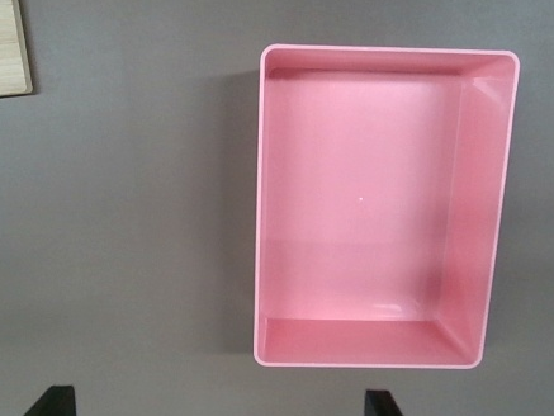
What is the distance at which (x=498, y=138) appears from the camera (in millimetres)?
491

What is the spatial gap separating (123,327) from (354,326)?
0.284m

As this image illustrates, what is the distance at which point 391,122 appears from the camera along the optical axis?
1.859 ft

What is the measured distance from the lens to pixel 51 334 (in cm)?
59.4

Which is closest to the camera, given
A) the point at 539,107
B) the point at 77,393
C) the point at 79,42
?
the point at 79,42

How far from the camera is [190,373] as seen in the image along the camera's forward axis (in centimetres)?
61.3

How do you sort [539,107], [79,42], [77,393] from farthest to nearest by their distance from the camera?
1. [77,393]
2. [539,107]
3. [79,42]

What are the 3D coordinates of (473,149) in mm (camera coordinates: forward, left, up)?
(541, -213, 64)

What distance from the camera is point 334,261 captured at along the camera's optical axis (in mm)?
594

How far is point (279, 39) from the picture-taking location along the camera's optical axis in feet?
1.788

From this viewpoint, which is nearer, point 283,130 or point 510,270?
point 283,130

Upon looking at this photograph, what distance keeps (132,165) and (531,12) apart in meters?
0.477

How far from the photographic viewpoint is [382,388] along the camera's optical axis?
0.628 m

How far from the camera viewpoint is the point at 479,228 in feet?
1.707

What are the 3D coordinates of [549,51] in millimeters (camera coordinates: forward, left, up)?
(560, -304, 175)

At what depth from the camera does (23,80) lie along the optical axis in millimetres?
530

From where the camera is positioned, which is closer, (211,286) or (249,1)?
(249,1)

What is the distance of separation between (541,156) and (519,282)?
0.153m

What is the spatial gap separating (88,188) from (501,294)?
0.516 metres

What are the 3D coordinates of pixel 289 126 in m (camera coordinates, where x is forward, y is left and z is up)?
(0.561, -0.014, 0.093)

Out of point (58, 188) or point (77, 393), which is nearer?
point (58, 188)

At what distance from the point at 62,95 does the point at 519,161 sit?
529mm

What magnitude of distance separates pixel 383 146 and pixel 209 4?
0.249 m
